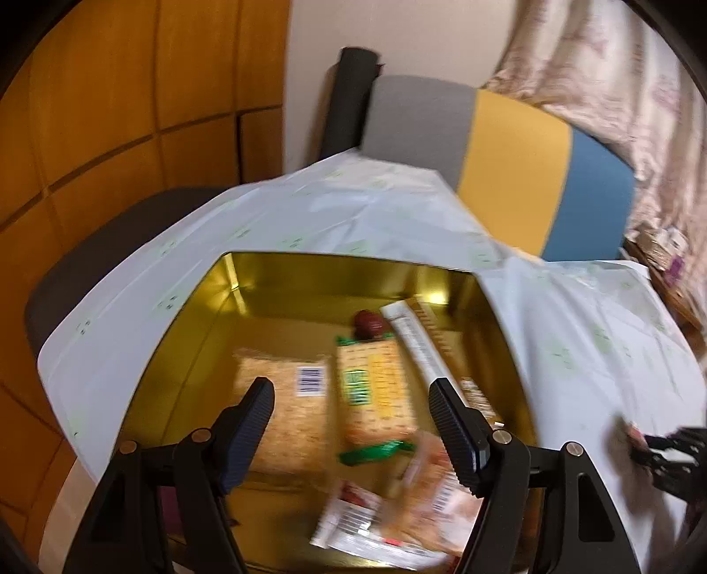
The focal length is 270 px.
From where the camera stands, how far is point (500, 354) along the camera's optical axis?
0.211 metres

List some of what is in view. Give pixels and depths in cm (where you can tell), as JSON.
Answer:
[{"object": "pale curtain", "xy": [619, 80]}, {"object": "open gold tin", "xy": [309, 270], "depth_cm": 28.6}, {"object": "long white sachet", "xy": [420, 345], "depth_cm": 24.0}]

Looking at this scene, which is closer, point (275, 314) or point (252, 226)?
point (275, 314)

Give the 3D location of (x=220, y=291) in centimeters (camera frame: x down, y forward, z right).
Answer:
(-1.8, 27.2, -14.2)

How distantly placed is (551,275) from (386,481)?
428 mm

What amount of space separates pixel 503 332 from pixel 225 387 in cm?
24.7

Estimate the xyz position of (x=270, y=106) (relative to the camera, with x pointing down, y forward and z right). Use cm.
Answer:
(-94.4, 97.1, -37.4)

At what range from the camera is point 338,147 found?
0.969 m

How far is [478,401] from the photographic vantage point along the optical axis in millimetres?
186

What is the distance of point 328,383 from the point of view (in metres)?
0.203

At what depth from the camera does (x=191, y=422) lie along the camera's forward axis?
0.183 m

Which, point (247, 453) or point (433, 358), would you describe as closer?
point (247, 453)

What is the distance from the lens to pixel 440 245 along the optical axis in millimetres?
399

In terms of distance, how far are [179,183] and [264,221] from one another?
0.576 metres

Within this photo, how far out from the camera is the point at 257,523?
0.135 meters

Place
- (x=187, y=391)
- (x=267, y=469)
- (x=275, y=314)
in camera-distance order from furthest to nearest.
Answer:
(x=275, y=314), (x=187, y=391), (x=267, y=469)

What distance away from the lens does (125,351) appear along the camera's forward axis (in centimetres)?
22.1

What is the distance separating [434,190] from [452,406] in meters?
0.676
